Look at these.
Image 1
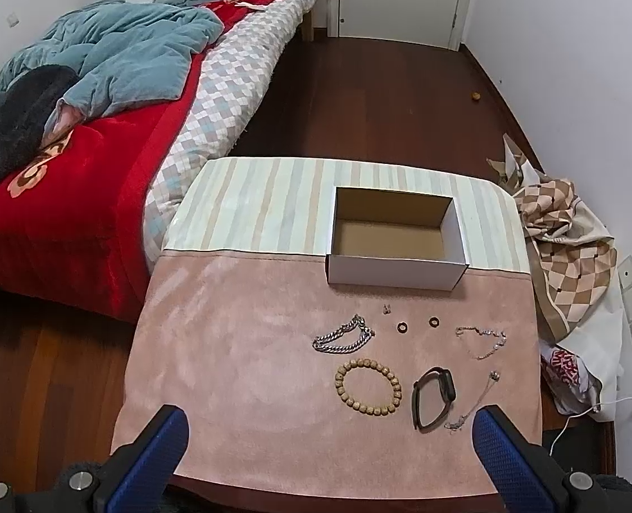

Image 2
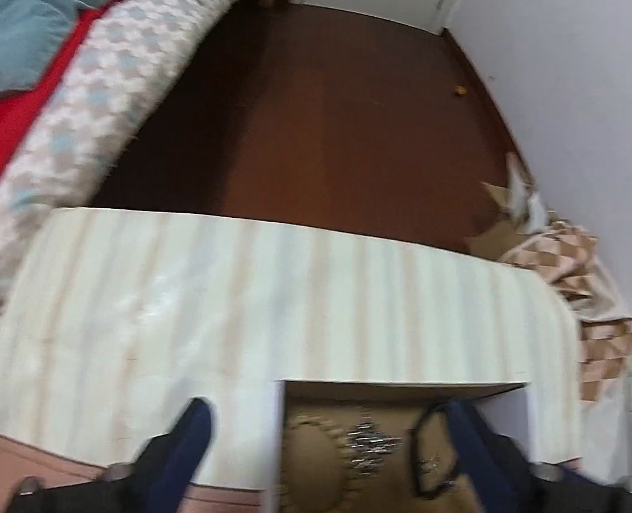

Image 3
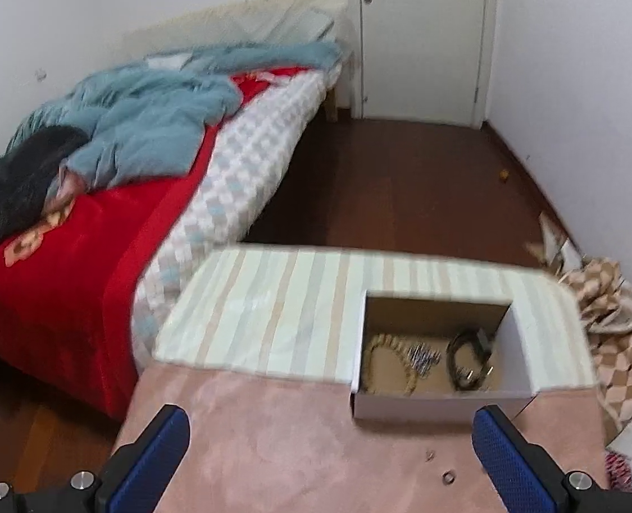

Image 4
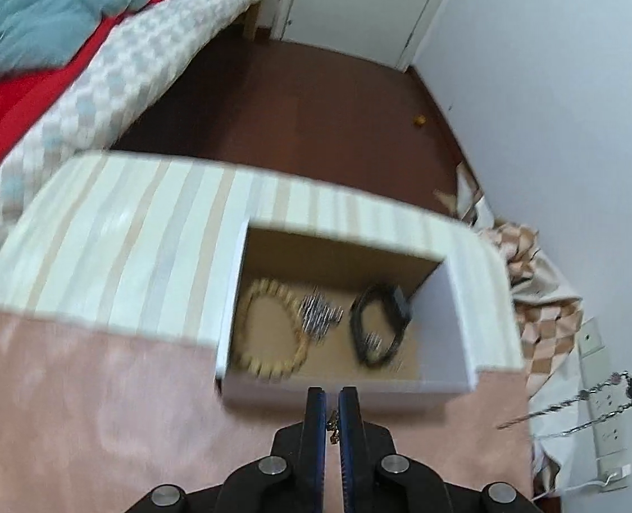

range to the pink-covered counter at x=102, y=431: 0.196 metres.
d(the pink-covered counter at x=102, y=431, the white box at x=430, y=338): 0.287 metres.
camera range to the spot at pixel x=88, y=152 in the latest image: 0.392 metres.
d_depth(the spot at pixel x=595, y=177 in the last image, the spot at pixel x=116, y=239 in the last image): 0.416 metres.
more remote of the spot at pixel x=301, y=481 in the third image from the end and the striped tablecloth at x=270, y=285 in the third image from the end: The striped tablecloth at x=270, y=285 in the third image from the end.
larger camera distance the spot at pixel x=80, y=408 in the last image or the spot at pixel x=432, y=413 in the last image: The spot at pixel x=432, y=413 in the last image.
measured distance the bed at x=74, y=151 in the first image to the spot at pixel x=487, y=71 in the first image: 2.101 metres.
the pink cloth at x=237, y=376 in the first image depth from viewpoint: 0.405 metres.
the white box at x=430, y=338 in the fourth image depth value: 0.293 metres.
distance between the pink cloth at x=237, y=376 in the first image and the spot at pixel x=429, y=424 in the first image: 0.246 metres.
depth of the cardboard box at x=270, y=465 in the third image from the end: 0.153 metres.
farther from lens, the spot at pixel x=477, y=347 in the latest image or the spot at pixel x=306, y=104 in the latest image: The spot at pixel x=306, y=104 in the latest image.
